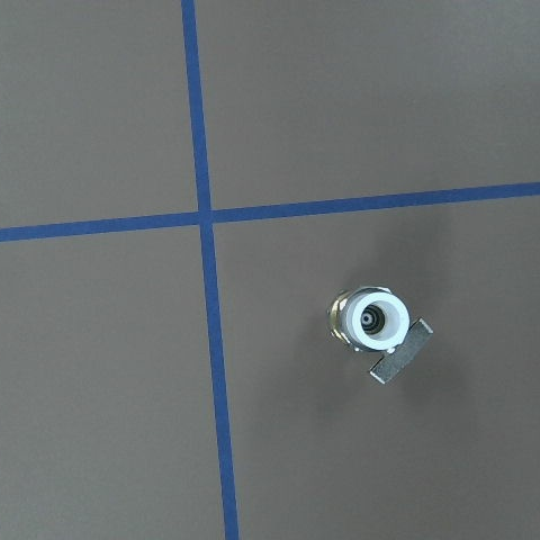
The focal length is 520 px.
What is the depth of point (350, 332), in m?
0.308
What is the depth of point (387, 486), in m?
0.391
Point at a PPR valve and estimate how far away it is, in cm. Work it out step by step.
Location: (369, 317)
Edge pixels: (353, 349), (401, 301)
Apparent size = √((401 - 353)² + (349 - 301)²) = 68 px
True size ≈ 4.1 cm
Distance from the camera = focal length × true size / apparent size = 520 × 4.1 / 68 = 31.4 cm
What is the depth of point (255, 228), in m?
0.398
